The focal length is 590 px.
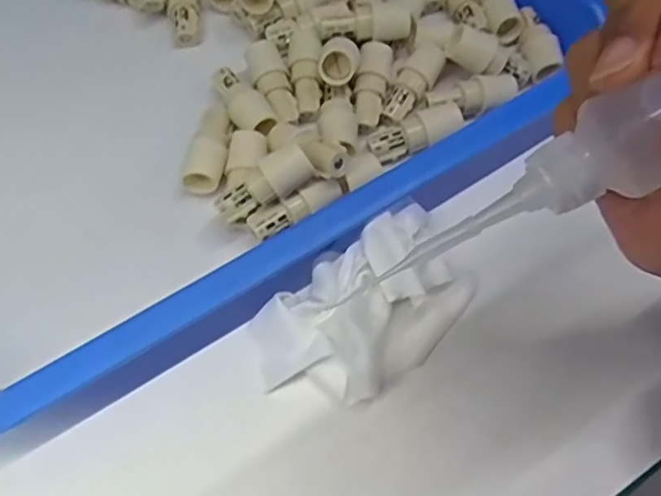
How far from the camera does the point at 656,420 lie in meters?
0.290

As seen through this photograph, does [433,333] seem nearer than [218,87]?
Yes

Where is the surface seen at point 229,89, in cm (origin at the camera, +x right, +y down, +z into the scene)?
(-5.9, -9.3, 34.6)

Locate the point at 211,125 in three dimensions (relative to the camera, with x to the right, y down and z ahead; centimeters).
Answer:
(-6.7, -6.9, 33.3)

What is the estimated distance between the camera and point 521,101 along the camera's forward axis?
12.78 inches

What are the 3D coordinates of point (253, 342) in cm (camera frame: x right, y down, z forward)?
(-3.8, 4.7, 29.4)

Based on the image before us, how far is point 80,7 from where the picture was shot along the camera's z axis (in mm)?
388

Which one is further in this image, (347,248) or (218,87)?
(218,87)

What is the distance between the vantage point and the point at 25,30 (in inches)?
15.10

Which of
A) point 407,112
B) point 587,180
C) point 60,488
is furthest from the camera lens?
point 407,112

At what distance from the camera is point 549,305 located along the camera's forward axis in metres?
0.312

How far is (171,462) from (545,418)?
0.183 m

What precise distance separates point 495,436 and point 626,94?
7.40 inches

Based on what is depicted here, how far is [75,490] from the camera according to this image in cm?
27.1

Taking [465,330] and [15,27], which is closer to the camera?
[465,330]

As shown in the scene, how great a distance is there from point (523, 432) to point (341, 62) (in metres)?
0.218

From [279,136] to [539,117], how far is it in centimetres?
14.2

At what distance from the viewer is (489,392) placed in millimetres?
296

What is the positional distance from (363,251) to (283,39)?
0.502 feet

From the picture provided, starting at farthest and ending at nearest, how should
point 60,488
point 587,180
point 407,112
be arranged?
1. point 407,112
2. point 60,488
3. point 587,180

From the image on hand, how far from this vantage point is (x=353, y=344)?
0.927 ft

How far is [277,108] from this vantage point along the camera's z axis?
1.119 ft

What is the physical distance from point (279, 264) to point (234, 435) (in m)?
0.086
